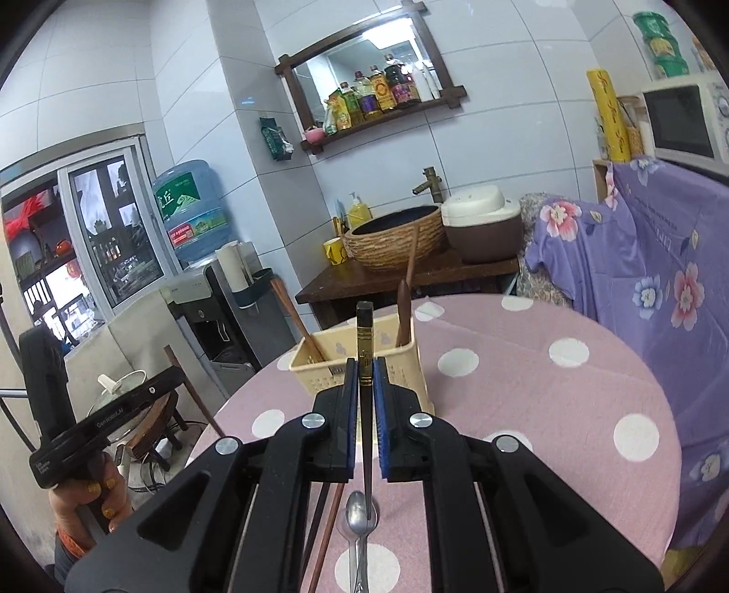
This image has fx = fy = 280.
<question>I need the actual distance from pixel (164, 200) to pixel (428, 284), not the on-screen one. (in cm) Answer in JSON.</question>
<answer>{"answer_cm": 100.8}</answer>
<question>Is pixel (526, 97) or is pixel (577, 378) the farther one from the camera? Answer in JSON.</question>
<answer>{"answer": "pixel (526, 97)"}</answer>
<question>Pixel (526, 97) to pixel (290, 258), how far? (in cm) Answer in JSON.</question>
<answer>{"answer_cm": 119.1}</answer>
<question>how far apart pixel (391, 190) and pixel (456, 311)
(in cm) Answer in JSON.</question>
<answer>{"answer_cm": 80.0}</answer>
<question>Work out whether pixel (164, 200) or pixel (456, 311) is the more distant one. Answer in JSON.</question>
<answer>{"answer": "pixel (164, 200)"}</answer>
